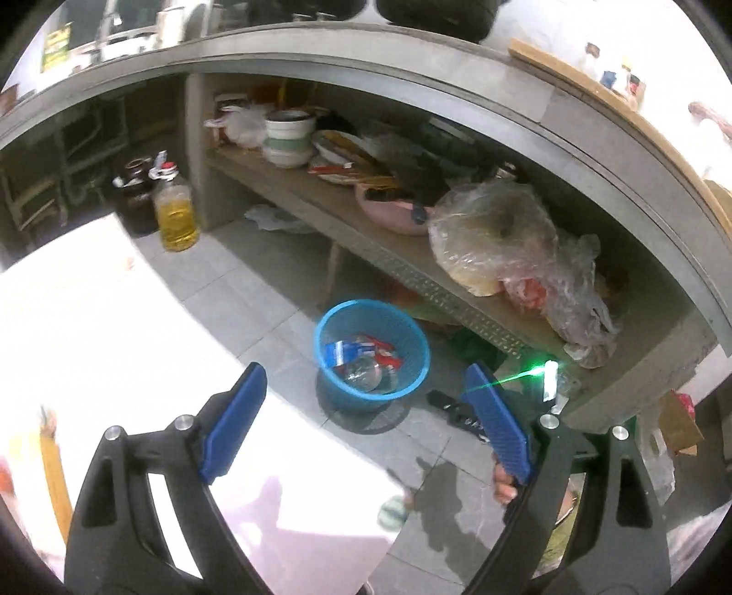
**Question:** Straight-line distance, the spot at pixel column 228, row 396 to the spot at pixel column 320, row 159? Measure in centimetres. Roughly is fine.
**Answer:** roughly 76 centimetres

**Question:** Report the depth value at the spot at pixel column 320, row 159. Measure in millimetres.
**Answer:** roughly 720 millimetres

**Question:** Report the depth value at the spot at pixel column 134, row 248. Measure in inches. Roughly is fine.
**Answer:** roughly 11 inches

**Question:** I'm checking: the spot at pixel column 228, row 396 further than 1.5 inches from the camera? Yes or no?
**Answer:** yes

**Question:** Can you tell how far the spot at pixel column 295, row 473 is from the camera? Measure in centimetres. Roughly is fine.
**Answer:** roughly 17 centimetres

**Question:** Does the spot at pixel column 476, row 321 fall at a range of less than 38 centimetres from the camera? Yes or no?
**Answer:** no

